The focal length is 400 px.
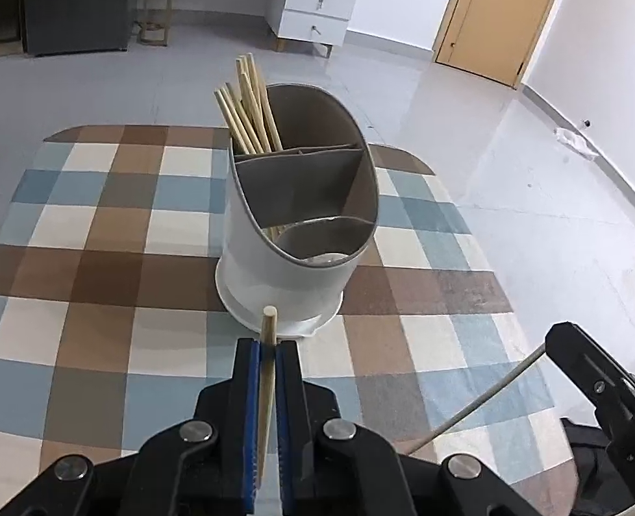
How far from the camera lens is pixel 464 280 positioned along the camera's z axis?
0.463 meters

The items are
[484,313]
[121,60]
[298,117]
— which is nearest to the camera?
[298,117]

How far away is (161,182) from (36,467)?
337 mm

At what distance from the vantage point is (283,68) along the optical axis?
1671mm

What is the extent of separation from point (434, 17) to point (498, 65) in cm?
74.8

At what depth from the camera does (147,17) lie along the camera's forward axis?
1702mm

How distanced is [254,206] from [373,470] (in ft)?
0.797

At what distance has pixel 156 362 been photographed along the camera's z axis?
296 mm

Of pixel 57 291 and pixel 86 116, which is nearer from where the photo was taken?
pixel 57 291

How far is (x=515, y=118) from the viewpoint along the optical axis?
86.54 inches

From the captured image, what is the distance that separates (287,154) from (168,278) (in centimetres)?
16.8

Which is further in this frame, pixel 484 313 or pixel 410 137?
pixel 410 137

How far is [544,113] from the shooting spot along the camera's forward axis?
262.0 centimetres

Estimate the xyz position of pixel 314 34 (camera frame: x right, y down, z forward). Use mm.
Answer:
(15, -1095, 1750)

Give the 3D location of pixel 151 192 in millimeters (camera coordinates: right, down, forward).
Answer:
(-187, -75, 423)

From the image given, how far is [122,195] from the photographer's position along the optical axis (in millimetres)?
408

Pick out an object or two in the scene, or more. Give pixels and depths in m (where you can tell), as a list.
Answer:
- checked tablecloth (110, 229): 0.372 m
- checkered table (110, 268): 0.342 m
- utensil holder (298, 229): 0.278 m
- wooden chopstick (266, 398)

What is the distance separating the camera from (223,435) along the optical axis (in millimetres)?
79
